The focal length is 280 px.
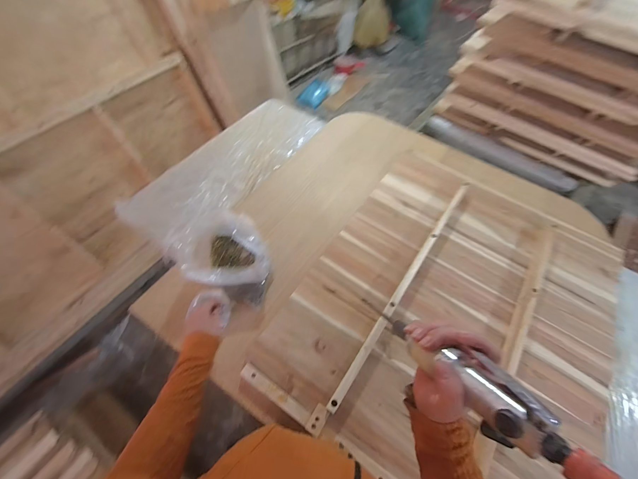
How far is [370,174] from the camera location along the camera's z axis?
954 millimetres

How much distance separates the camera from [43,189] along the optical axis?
103.6cm

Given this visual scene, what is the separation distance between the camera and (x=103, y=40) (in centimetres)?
111.9

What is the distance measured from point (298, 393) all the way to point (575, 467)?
18.24 inches

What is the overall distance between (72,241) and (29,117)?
457mm

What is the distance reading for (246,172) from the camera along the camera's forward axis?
0.984 metres

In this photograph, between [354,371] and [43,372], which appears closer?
[354,371]

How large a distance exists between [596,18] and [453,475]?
1.173m

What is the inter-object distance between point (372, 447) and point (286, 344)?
25.7 centimetres

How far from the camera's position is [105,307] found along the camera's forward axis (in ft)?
3.974

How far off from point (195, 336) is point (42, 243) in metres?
1.013

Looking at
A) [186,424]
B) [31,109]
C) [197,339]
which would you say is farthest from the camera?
[31,109]

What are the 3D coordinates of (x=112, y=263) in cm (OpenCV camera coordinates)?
(-90.5, 10.6, 122.8)

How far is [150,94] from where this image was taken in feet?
4.007

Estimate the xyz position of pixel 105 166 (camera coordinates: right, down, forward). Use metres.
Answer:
(-0.897, -0.305, 1.174)

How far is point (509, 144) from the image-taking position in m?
1.126

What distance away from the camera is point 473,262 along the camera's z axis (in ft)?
2.518

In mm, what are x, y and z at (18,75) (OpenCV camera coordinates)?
(-1010, -551, 940)

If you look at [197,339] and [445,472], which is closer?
[445,472]

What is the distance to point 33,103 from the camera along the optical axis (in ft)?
3.211

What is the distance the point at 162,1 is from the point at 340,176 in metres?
1.095

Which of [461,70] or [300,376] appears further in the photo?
[461,70]

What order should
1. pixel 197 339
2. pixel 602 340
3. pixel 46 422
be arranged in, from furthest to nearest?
pixel 46 422 > pixel 602 340 > pixel 197 339
